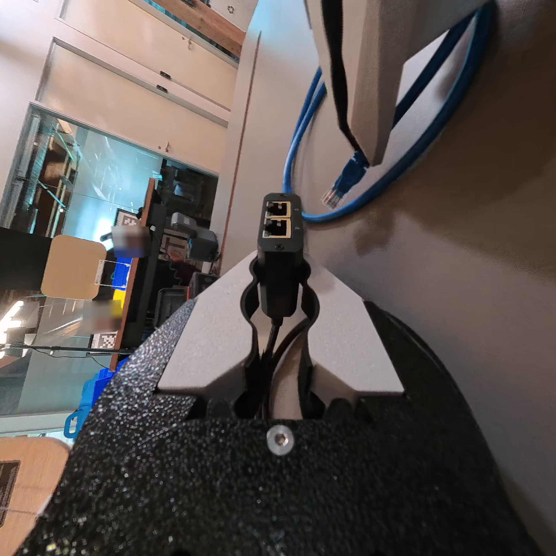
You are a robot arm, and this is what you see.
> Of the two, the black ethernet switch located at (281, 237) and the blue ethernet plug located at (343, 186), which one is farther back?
the blue ethernet plug
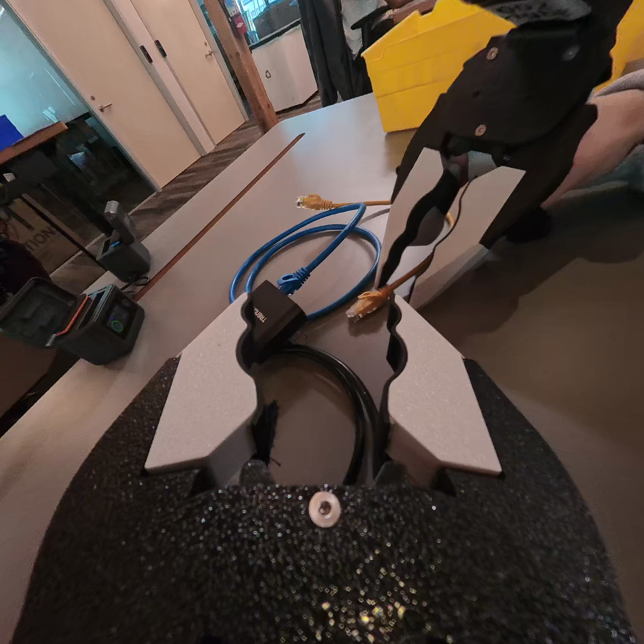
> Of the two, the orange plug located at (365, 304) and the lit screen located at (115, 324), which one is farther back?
the lit screen
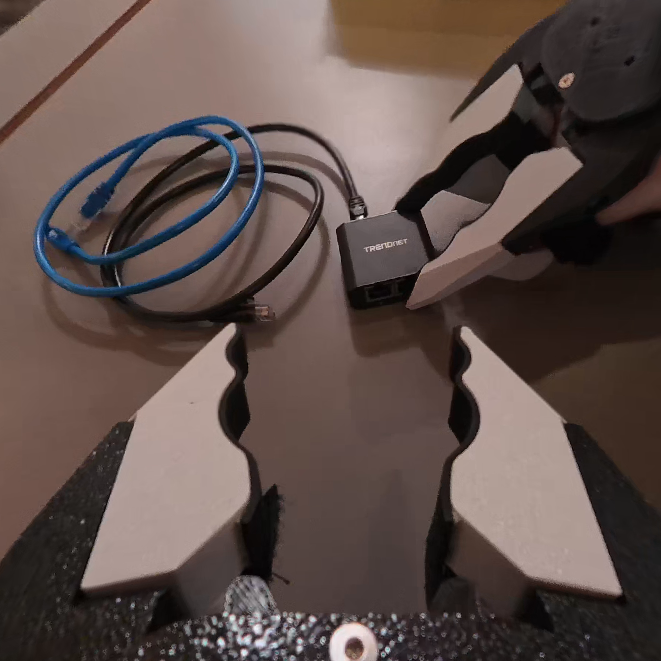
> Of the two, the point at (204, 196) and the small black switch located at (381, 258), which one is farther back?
the point at (204, 196)
